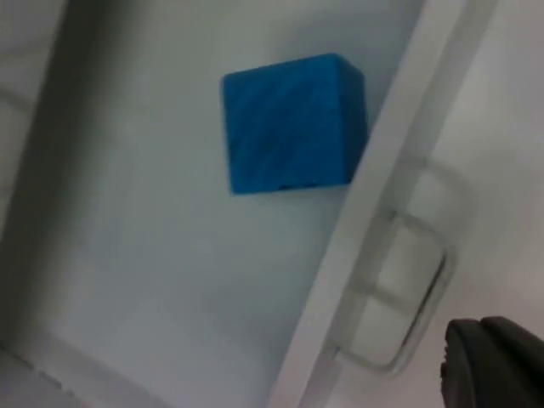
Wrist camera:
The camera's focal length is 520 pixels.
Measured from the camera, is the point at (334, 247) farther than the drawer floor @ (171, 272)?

no

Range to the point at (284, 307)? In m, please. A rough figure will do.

0.27

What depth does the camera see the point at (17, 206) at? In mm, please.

332

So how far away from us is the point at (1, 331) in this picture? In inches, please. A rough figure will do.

13

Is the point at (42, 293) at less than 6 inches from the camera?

no

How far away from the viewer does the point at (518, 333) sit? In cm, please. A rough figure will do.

11

